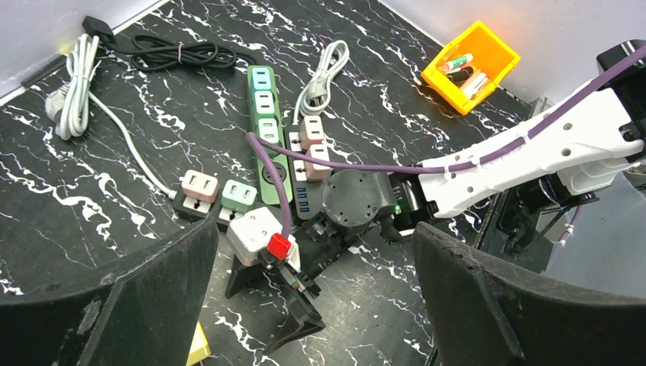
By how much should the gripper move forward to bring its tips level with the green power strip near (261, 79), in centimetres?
35.1
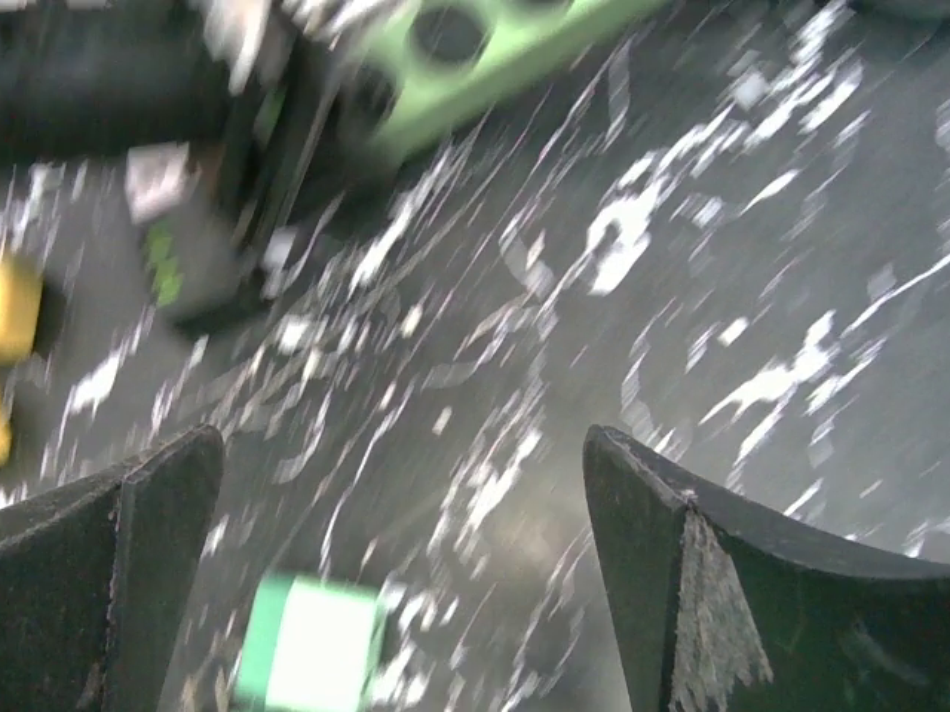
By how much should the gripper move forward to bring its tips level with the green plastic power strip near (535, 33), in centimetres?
19.8
